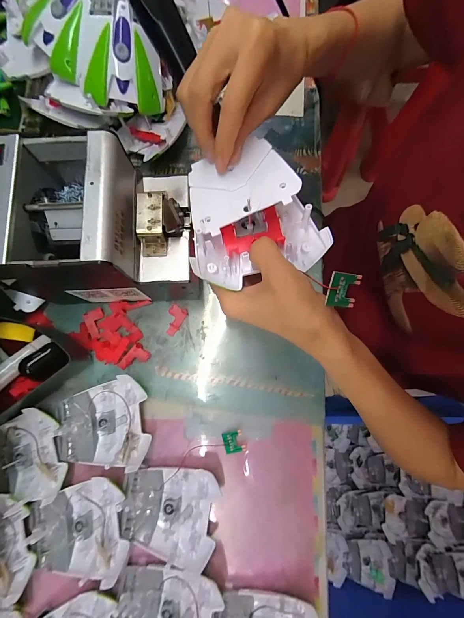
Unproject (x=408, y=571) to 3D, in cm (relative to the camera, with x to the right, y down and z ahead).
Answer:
(41.3, 61.2, 66.2)

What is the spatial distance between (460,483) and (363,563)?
24.48 inches

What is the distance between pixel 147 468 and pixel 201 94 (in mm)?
359

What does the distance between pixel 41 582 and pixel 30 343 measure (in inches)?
10.57

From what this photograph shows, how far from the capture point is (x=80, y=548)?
31.3 centimetres

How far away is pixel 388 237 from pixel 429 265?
0.067 meters

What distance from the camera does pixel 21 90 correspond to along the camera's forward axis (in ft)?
1.386

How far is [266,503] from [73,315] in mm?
326

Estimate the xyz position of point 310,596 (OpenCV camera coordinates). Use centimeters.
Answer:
(8.4, 30.6, 30.1)

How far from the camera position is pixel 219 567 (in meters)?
0.313

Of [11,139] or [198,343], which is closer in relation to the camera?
[11,139]

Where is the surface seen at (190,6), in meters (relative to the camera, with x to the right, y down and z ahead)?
(-0.063, -0.461, 0.431)

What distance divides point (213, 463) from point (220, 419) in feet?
0.171

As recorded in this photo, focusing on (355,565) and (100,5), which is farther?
(355,565)

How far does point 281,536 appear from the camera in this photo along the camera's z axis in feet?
1.023

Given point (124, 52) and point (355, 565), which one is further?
point (355, 565)

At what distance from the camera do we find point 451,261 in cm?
22.4

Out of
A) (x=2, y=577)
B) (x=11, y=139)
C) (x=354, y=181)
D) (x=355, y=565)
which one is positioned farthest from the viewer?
(x=354, y=181)

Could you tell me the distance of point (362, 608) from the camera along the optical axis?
23.44 inches

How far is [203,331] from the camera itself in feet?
1.192

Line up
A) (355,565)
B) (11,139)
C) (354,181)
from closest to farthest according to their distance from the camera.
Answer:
(11,139)
(355,565)
(354,181)

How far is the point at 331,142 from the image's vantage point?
946 mm

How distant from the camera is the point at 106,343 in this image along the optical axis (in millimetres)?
345
